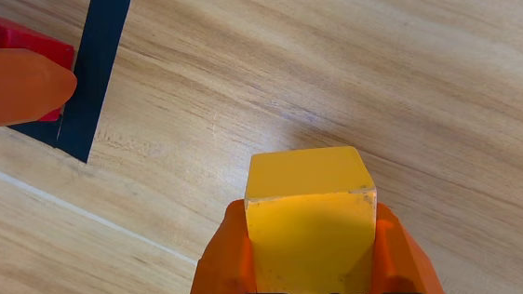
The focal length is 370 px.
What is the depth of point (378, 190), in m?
0.19
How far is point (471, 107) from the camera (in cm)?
17.1
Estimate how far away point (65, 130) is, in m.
0.20
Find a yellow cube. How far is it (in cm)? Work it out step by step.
Position in the image: (311, 197)
Edge pixels: (248, 228), (375, 219)
Size in the image = √((375 − 248)² + (228 − 219)²) = 127 px
Physical size ≈ 4.1 cm
Depth = focal length × physical size ÷ size in the image = 370 × 4.1 ÷ 127 = 11.9 cm
